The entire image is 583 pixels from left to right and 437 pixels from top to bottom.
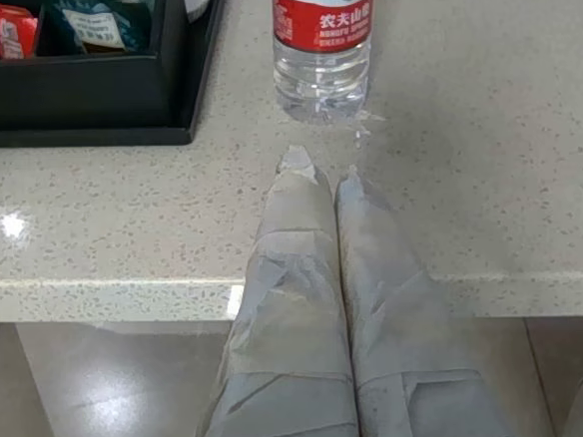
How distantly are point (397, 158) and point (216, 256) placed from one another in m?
0.125

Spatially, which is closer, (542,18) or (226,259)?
(226,259)

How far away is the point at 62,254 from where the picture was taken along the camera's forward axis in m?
0.357

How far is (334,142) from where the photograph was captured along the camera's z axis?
40.4 cm

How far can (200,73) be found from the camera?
1.468ft

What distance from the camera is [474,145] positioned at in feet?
1.285

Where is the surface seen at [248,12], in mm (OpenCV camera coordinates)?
(-35, -163, 516)

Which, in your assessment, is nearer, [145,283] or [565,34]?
[145,283]

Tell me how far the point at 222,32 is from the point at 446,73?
0.569ft

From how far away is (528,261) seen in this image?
0.329 meters

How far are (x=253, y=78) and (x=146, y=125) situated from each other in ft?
0.284

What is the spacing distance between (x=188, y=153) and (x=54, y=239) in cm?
9.8

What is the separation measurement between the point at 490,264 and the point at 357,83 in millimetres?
149

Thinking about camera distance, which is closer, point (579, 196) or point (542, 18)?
point (579, 196)

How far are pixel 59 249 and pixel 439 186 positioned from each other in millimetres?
217

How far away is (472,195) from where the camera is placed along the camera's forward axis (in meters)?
0.363

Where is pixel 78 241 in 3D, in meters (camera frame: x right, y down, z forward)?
(-0.121, 0.014, 0.362)

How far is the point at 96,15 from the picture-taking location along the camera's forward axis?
0.408m

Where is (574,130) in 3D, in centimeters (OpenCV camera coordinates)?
(16.9, -5.3, 39.3)

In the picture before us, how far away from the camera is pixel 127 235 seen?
364 mm

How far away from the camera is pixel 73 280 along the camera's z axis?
34.4cm
